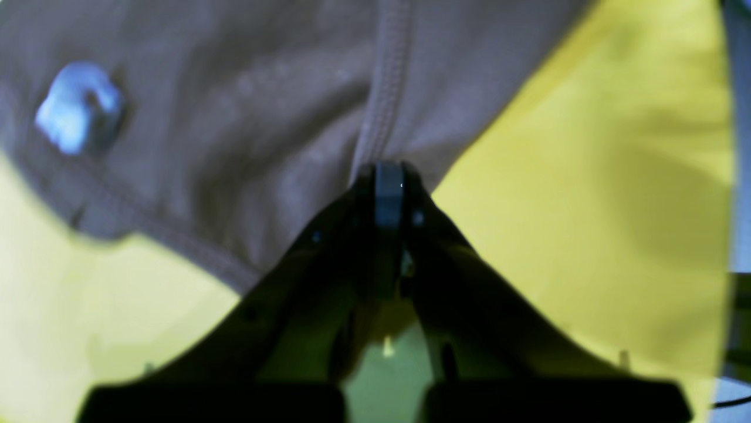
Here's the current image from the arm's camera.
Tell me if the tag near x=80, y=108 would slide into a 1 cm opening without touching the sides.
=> no
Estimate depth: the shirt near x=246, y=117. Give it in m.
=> 0.127 m
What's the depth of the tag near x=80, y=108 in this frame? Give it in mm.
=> 125 mm
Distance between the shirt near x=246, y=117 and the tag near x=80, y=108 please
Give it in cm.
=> 6.6 cm
